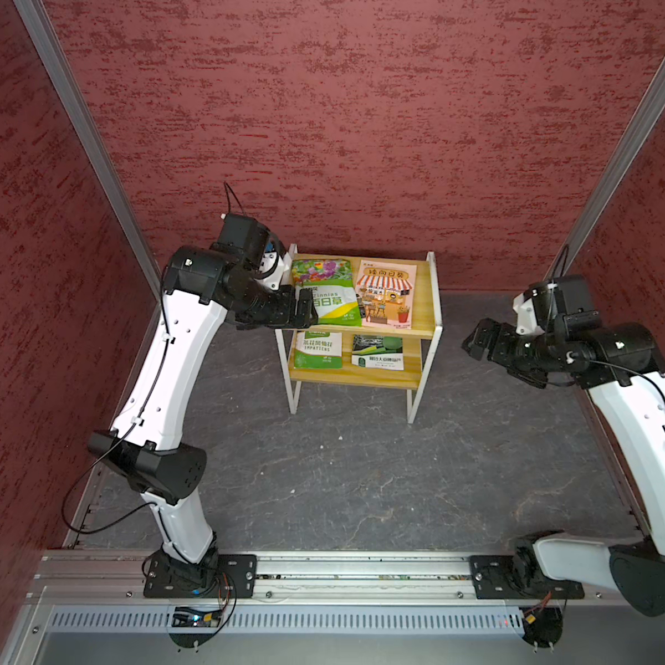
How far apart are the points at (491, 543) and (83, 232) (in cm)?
108.6
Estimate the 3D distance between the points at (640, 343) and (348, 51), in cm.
70.8
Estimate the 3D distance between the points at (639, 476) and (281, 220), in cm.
91.0
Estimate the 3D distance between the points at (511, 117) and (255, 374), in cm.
84.4
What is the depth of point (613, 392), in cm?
43.6
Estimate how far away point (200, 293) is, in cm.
46.9
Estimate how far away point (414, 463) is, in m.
0.902
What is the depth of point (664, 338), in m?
0.826
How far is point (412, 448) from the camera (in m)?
0.923
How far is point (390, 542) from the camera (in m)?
0.800
